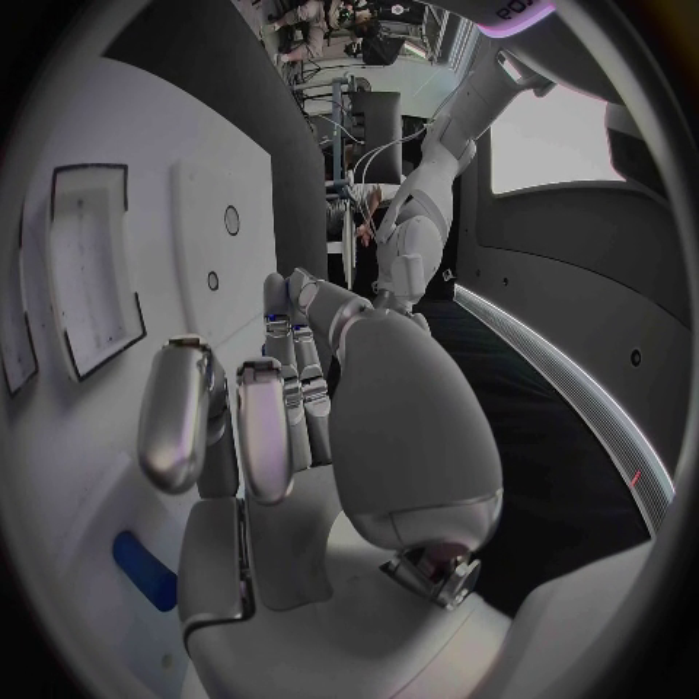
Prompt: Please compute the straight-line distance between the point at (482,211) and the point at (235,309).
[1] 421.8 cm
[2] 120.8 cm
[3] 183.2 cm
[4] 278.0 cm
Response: 4

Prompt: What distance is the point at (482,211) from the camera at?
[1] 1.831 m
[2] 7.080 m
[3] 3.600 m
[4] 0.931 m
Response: 1

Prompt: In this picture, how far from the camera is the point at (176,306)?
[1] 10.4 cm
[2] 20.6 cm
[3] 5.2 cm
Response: 1

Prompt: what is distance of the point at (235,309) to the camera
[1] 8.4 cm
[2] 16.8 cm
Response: 2

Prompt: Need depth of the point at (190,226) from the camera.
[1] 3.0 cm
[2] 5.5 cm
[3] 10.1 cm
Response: 3

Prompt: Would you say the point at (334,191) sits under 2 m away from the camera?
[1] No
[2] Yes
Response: 2

